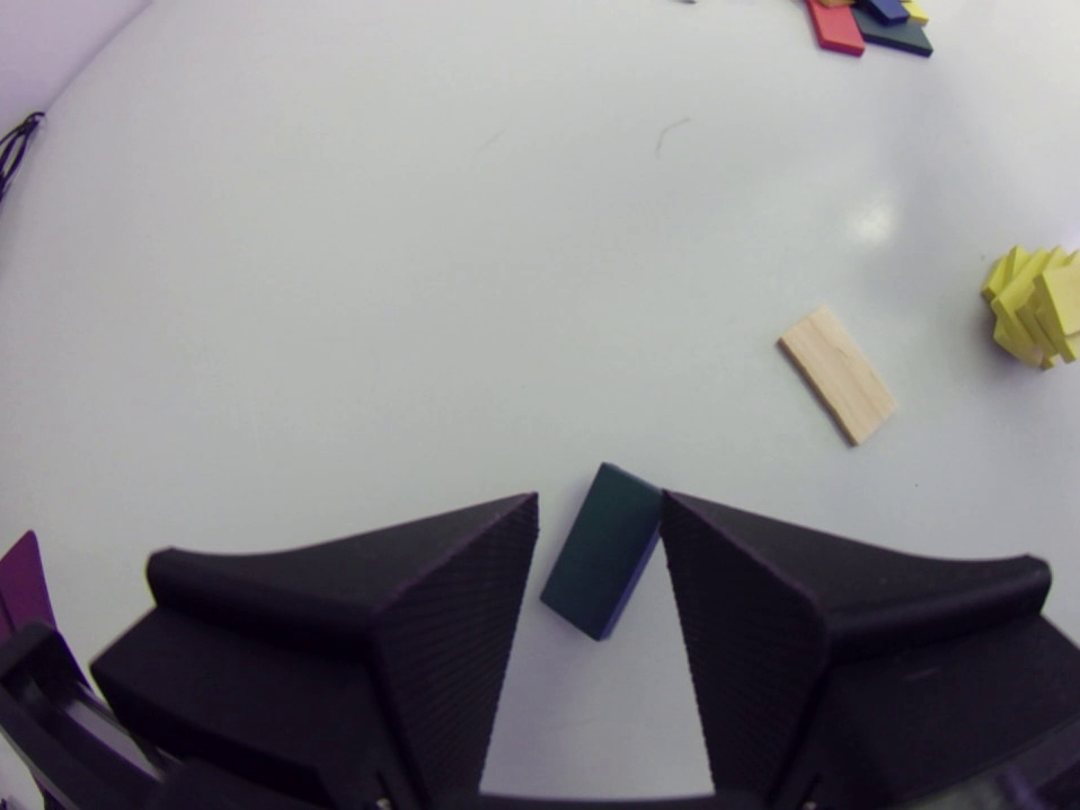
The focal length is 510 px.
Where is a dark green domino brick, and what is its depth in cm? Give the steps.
Position in the image: (604, 549)
Opposite edges: (568, 535), (644, 571)
Apparent span = √((644 - 568)² + (571 - 535)²) = 84 px
Physical span ≈ 2.3 cm
Distance = focal length × physical span / apparent span = 510 × 2.3 / 84 = 14.0 cm
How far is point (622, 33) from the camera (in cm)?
18.4
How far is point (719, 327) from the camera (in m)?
0.149
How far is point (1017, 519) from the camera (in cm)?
12.5
